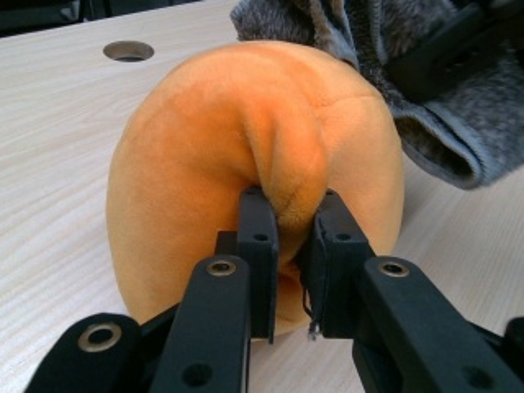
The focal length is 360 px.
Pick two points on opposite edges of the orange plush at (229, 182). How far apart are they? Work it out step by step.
True size ≈ 10.3 cm
Endpoints: (111, 173), (401, 197)
Size in the image = √((401 - 111)² + (197 - 173)²) = 291 px
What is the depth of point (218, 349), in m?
0.052
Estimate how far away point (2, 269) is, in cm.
17.9
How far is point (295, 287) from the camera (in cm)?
10.4
